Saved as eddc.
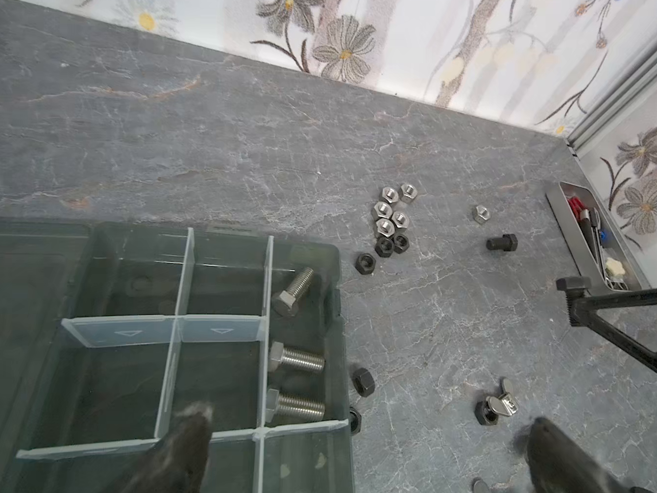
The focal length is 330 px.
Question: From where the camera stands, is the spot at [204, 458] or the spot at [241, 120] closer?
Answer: The spot at [204, 458] is closer.

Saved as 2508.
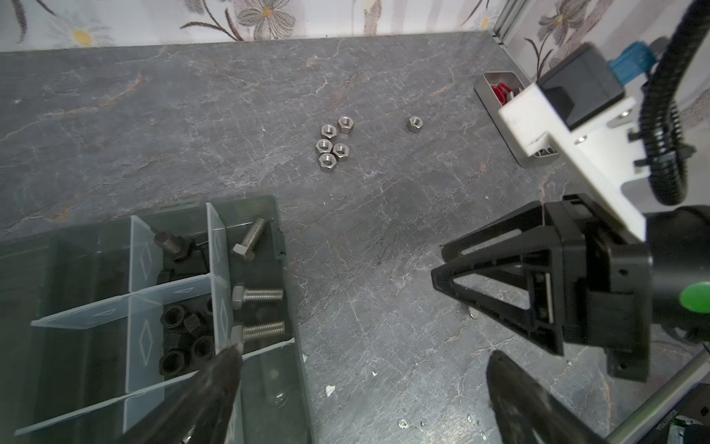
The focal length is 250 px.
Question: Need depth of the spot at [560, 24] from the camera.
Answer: About 564 mm from the camera.

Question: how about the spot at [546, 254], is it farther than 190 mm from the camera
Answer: No.

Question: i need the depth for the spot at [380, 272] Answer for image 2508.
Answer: Approximately 321 mm.

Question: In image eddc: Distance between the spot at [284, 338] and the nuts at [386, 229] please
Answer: Around 178 mm, point to point.

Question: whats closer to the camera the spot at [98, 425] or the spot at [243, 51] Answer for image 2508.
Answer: The spot at [98, 425], by the look of it.

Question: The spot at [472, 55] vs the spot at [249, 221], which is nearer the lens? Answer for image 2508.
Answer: It's the spot at [249, 221].

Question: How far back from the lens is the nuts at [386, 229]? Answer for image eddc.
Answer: 408 mm from the camera.

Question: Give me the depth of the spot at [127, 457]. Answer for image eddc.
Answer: It's about 253 mm away.

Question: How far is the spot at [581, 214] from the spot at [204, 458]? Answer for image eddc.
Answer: Somewhere around 653 mm.

